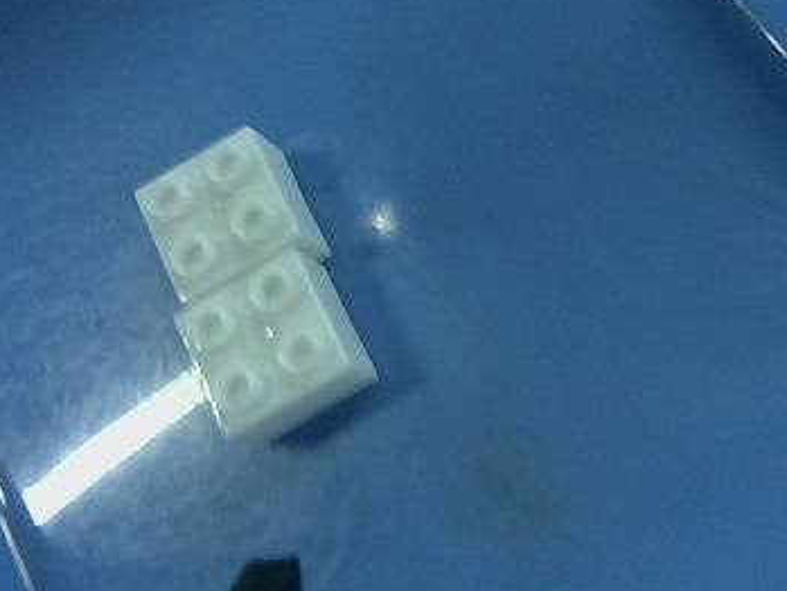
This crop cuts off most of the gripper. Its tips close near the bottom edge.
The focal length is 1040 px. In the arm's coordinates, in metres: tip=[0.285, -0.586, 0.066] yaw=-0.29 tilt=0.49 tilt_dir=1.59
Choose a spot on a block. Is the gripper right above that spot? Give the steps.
Block: at (226, 210)
Going straight down, the gripper lands at: (648, 588)
Error right in the picture ~ -0.091 m
Error up in the picture ~ 0.084 m
Picture right, in the arm's axes = (cos(yaw), sin(yaw)) = (cos(-0.29), sin(-0.29)) = (0.958, -0.286)
Picture up, in the arm's axes = (-sin(yaw), cos(yaw)) = (0.286, 0.958)
Move = error right * picture right + error up * picture up = -0.091 * (0.958, -0.286) + 0.084 * (0.286, 0.958) = (-0.063, 0.106) m
Goal = tip + move = (0.285, -0.586) + (-0.063, 0.106) = (0.222, -0.480) m
Distance to move = sqrt((-0.063)**2 + 0.106**2) = 0.123 m
Lined up (within 0.02 m)? 0.123 >= 0.02, so no
